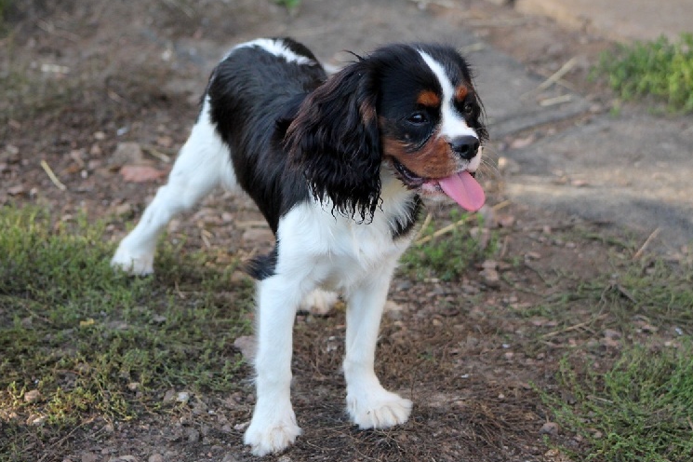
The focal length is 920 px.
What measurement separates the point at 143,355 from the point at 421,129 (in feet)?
5.29

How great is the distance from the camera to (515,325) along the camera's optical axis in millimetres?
4243

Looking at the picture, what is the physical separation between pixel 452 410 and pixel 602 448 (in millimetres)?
578

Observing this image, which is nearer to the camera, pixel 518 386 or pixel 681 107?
pixel 518 386

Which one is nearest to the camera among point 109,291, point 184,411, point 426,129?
point 426,129

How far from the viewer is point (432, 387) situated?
3.82 m

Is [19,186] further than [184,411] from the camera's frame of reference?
Yes

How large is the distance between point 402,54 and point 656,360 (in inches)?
69.1

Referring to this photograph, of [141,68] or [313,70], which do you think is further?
[141,68]

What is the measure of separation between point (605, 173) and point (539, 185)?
425mm

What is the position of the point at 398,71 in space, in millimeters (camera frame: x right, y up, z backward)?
(171, 523, -3022)

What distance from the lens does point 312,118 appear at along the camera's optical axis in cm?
310

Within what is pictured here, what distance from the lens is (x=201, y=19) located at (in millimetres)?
7328

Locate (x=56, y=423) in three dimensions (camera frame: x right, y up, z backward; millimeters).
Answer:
(-1098, -727, -3481)

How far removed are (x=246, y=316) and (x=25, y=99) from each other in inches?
113

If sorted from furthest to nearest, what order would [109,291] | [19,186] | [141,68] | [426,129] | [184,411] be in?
[141,68] → [19,186] → [109,291] → [184,411] → [426,129]

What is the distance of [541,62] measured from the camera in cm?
685

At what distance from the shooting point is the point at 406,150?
3.01 m

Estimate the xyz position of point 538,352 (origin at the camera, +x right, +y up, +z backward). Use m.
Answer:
(0.84, -0.53, -4.05)

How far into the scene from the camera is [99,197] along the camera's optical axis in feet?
17.5

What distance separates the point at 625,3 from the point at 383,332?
172 inches

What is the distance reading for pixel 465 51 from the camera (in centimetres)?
692

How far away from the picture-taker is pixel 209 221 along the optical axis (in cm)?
512
